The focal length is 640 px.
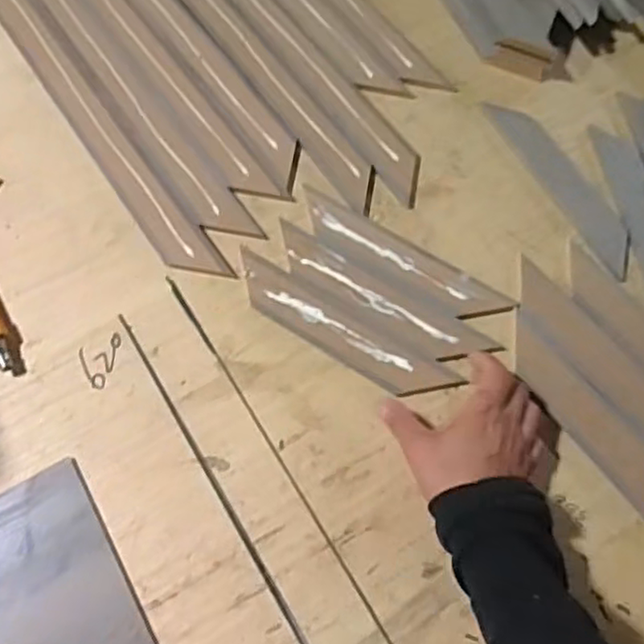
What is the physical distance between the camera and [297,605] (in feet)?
1.56

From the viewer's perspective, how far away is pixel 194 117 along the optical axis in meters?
0.63

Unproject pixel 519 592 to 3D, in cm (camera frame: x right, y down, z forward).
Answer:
(11.5, 15.7, 39.0)

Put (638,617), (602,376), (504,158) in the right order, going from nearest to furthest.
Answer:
(638,617) < (602,376) < (504,158)

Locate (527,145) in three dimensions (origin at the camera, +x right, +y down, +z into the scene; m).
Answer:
(0.211, -0.182, 0.662)

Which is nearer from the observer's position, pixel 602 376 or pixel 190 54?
pixel 602 376

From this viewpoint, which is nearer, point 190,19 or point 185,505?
point 185,505

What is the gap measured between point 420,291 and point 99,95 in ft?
1.24

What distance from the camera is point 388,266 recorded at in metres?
0.58

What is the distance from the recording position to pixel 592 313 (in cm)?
57.3

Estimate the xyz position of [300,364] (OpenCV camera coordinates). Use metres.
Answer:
(-0.019, 0.035, 0.543)

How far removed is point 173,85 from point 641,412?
53.2cm

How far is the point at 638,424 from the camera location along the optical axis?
1.779 feet

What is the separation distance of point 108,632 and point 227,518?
109 millimetres

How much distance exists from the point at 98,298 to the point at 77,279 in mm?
30

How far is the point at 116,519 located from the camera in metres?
0.48

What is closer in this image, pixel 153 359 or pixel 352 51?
pixel 153 359

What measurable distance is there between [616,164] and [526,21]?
181 millimetres

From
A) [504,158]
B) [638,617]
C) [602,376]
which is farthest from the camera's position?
[504,158]

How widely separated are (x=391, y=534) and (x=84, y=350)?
0.953 feet

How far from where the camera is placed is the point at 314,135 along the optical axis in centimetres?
63.7

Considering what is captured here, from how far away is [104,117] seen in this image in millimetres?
624

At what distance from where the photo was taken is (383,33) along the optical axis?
70.0cm
